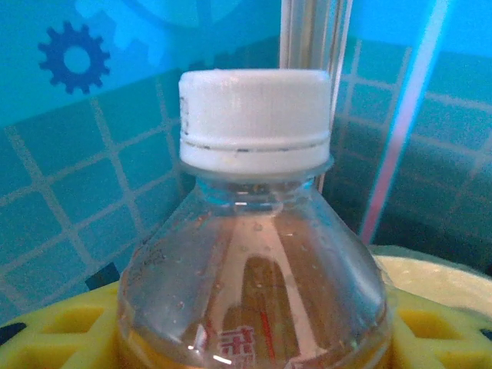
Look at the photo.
### What about the white-capped bottle at pixel [253, 254], within 0.016 meters of the jaw tips?
No

